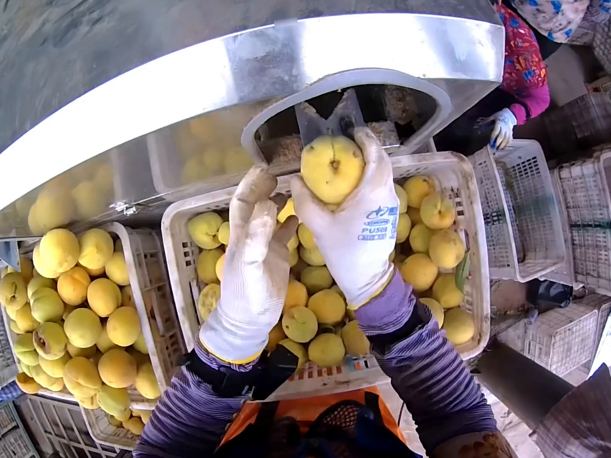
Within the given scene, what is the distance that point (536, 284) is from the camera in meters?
1.358

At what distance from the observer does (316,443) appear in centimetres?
22.9

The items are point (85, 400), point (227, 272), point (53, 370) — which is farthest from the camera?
point (85, 400)

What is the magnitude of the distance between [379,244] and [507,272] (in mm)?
948

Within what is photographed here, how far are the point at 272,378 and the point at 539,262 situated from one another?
4.229ft

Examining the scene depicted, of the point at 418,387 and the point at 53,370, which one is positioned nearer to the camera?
the point at 418,387

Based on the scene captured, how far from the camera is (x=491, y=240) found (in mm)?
1007

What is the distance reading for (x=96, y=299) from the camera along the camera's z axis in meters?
0.416

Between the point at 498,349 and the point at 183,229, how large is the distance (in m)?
1.607

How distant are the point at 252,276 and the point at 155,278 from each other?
0.396 meters

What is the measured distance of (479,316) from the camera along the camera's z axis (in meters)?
0.447

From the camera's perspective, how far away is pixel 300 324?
1.591ft

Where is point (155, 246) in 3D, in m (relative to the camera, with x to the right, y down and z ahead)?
(-0.302, 0.032, 0.551)

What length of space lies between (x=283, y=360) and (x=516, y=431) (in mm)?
2499

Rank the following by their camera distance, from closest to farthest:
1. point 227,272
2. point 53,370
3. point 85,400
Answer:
point 227,272, point 53,370, point 85,400

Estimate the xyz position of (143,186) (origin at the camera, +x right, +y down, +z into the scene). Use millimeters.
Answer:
(-269, -77, 446)

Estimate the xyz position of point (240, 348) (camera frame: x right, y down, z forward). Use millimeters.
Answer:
(-59, 109, 255)

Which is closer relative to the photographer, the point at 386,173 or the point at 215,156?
the point at 386,173

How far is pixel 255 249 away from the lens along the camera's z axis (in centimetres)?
23.4

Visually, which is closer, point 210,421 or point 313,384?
point 210,421

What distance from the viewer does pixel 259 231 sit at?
0.233 m

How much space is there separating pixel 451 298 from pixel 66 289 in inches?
26.82

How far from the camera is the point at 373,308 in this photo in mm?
274
